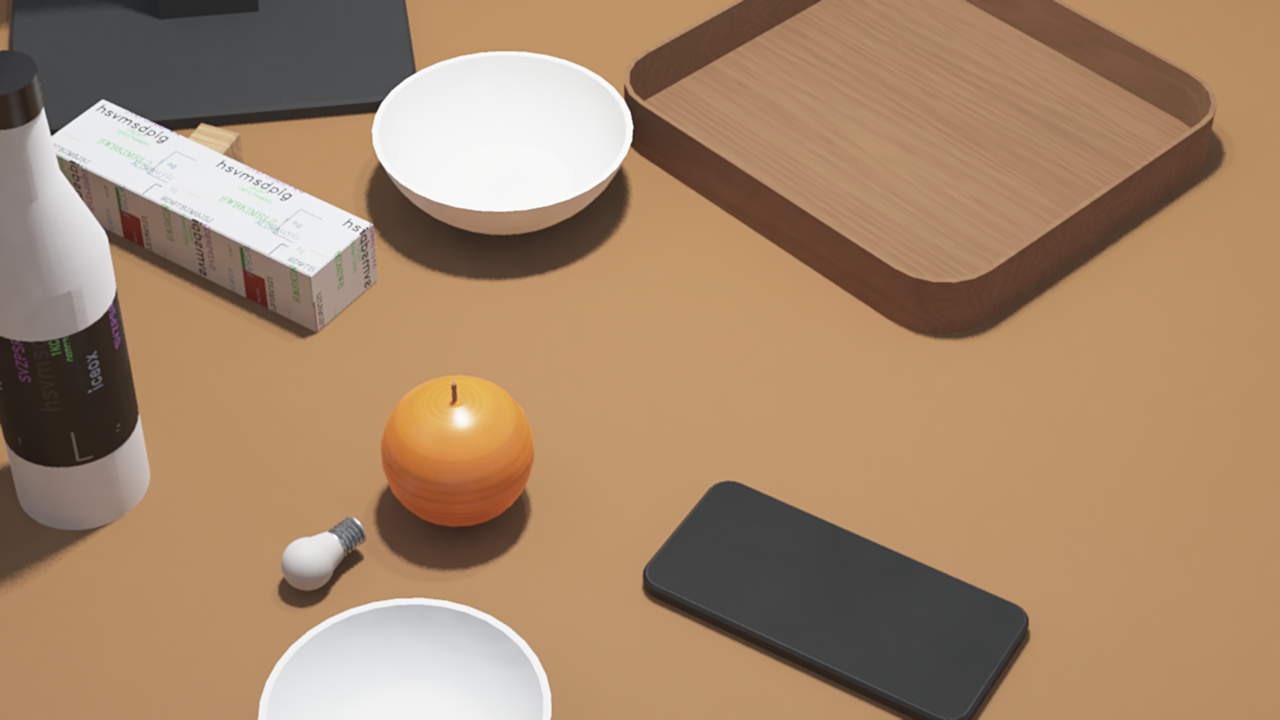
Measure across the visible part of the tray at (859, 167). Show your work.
Real size ≈ 28.7 cm
Endpoints: (657, 167), (1202, 167)
Size in pixels = 1202 − 657 = 545 px
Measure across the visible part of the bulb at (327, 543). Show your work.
Real size ≈ 4.1 cm
Endpoints: (288, 582), (353, 518)
Size in pixels = √((353 − 288)² + (582 − 518)²) = 91 px
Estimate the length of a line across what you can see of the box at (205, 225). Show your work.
Real size ≈ 5.9 cm
Endpoints: (186, 267), (236, 161)
Size in pixels = √((236 − 186)² + (267 − 161)²) = 117 px
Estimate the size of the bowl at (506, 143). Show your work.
Real size ≈ 13.0 cm
Endpoints: (373, 143), (629, 143)
Size in pixels = 629 − 373 = 256 px
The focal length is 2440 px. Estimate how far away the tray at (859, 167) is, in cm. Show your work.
Distance from the camera = focal length × real size ÷ size in pixels = 2440 × 28.7 ÷ 545 = 128.5 cm
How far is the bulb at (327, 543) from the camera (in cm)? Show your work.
Distance from the camera = focal length × real size ÷ size in pixels = 2440 × 4.1 ÷ 91 = 109.9 cm
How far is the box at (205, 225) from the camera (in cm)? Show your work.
Distance from the camera = focal length × real size ÷ size in pixels = 2440 × 5.9 ÷ 117 = 123.0 cm
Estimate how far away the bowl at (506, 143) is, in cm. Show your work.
Distance from the camera = focal length × real size ÷ size in pixels = 2440 × 13.0 ÷ 256 = 123.9 cm
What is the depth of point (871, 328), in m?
1.200
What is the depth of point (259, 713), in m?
0.980
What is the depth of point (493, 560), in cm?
108.6
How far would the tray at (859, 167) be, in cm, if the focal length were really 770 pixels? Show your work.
Distance from the camera = focal length × real size ÷ size in pixels = 770 × 28.7 ÷ 545 = 40.5 cm
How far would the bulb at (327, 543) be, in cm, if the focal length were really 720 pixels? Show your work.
Distance from the camera = focal length × real size ÷ size in pixels = 720 × 4.1 ÷ 91 = 32.4 cm
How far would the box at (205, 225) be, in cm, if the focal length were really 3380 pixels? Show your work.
Distance from the camera = focal length × real size ÷ size in pixels = 3380 × 5.9 ÷ 117 = 170.4 cm
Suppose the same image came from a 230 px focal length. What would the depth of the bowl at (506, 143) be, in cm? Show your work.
Distance from the camera = focal length × real size ÷ size in pixels = 230 × 13.0 ÷ 256 = 11.7 cm
